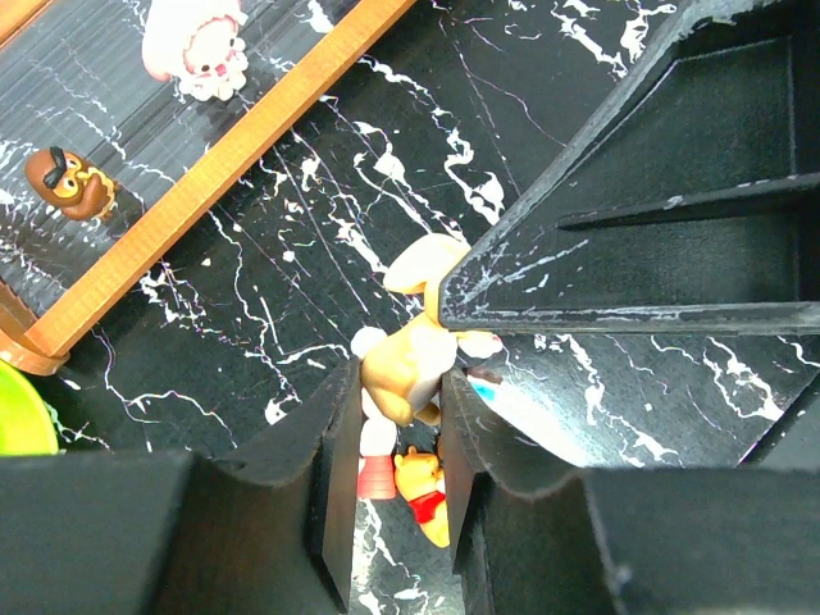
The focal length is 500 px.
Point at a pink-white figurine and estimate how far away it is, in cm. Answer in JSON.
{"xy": [192, 44], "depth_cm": 24.1}
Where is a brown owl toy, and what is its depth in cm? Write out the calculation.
Position in the image: (64, 178)
Edges: (56, 205), (86, 162)
Size in pixels = √((86 − 56)² + (205 − 162)²) = 52 px
True size ≈ 2.6 cm
Depth = focal length × true size / size in pixels = 500 × 2.6 / 52 = 25.0 cm
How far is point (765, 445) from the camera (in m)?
0.27
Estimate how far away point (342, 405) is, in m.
0.11
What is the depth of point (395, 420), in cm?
12.9
